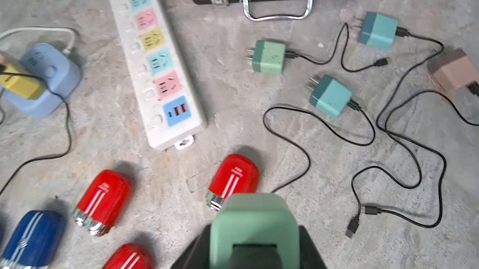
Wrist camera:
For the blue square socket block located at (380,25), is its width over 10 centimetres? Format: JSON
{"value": false}
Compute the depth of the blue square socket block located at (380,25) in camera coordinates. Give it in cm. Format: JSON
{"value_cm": 38.4}
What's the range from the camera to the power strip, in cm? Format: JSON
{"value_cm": 35.8}
